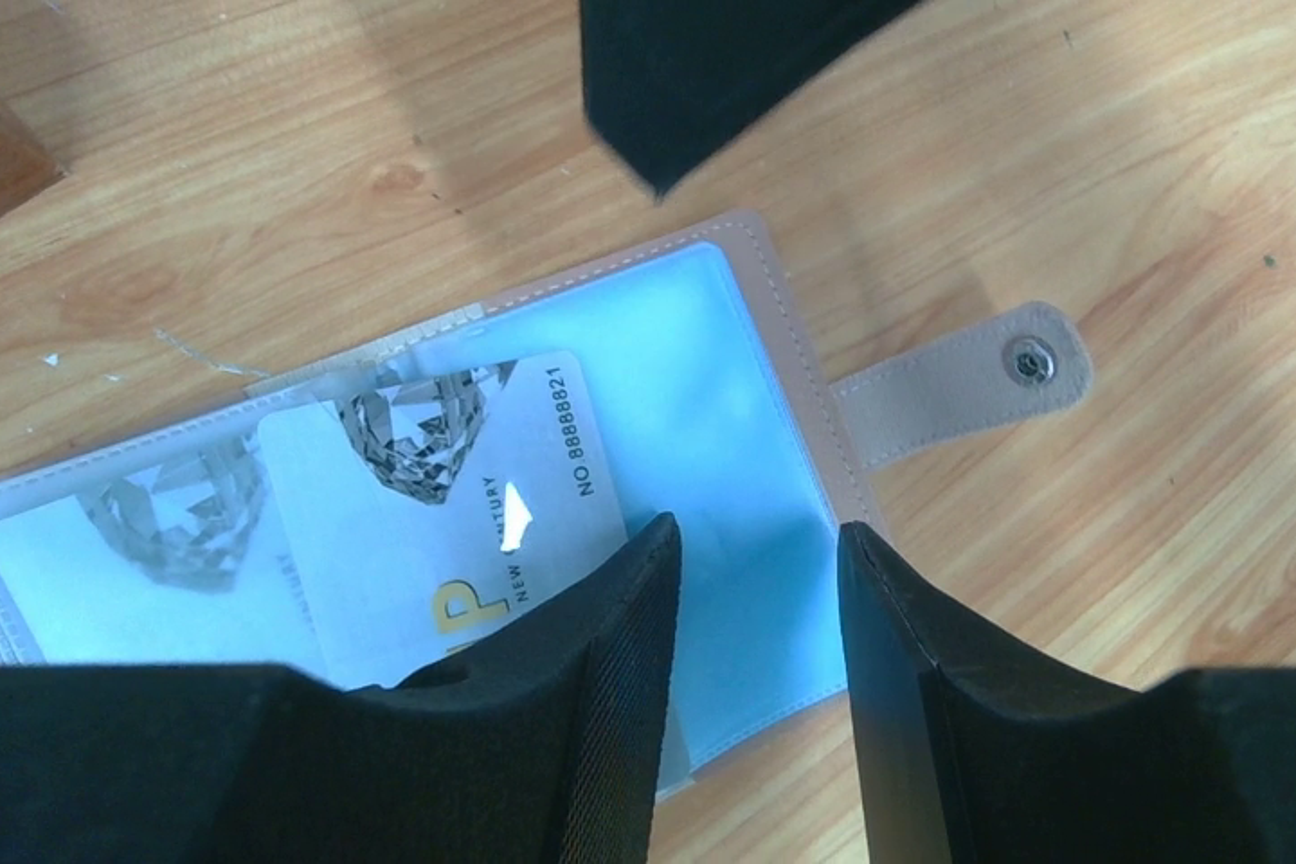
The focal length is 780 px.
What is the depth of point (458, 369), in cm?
13.8
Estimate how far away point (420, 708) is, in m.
0.042
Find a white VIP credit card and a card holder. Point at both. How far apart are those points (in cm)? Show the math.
White VIP credit card: pixel (447, 504), depth ≈ 13.5 cm
Card holder: pixel (744, 445), depth ≈ 15.3 cm
Offset in the image plane ≈ 5.2 cm
Depth offset = 15.3 − 13.5 = 1.8 cm
Straight-line distance = √(offset in the image plane² + depth offset²) = √(5.2² + 1.8²) = 5.5 cm
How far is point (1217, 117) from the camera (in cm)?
20.4
